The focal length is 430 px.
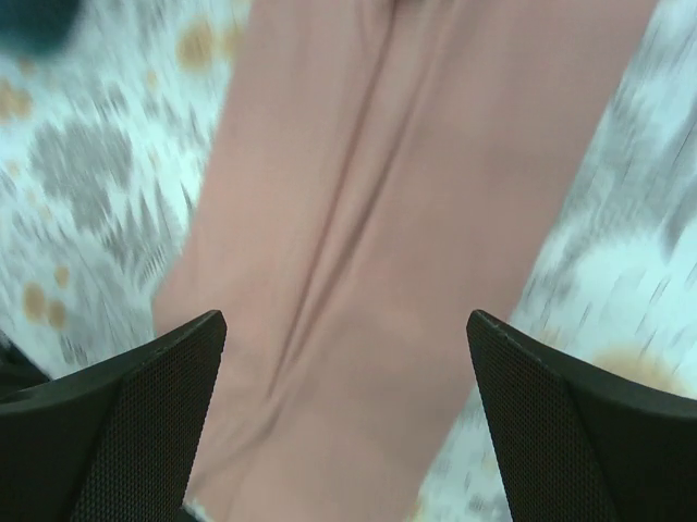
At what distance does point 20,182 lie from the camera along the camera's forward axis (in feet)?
1.433

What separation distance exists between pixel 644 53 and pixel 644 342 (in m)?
0.139

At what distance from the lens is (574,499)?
3.11 inches

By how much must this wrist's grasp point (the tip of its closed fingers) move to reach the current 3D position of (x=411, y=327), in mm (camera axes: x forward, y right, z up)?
(106, 38, -18)

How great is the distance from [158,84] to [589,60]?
31.2 centimetres

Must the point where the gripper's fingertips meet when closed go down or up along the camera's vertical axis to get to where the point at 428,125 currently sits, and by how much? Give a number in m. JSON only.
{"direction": "up", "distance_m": 0.101}

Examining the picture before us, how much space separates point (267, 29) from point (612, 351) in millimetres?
296

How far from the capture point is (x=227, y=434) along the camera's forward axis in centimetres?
31.8

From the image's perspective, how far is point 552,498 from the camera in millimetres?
88

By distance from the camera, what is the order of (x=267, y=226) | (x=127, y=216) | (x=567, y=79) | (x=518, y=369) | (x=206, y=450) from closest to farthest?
(x=518, y=369) < (x=567, y=79) < (x=267, y=226) < (x=206, y=450) < (x=127, y=216)

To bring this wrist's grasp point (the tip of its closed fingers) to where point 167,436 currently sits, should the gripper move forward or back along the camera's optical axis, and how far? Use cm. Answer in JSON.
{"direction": "back", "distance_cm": 4.6}

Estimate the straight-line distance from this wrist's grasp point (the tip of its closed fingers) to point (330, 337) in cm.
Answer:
13.3

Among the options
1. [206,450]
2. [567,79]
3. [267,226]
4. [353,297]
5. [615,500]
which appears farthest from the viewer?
[206,450]

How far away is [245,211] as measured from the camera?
30.9cm

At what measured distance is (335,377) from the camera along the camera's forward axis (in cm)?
27.8

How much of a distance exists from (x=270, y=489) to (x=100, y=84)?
372 mm

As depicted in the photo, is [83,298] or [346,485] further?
[83,298]

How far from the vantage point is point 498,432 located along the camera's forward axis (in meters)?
0.119

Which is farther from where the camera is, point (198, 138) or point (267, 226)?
point (198, 138)

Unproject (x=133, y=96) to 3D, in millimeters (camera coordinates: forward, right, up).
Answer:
(361, -184, 145)

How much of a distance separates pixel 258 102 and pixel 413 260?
0.526ft

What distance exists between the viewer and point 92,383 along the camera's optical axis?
8.3 centimetres

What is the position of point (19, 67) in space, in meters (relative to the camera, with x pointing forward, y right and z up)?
(0.437, -0.340, 0.204)

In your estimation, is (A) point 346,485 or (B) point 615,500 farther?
(A) point 346,485

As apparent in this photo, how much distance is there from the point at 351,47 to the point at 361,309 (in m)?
0.167

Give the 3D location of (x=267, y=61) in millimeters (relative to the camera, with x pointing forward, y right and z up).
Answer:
(300, -58, 145)

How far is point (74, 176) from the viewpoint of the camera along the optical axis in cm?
39.7
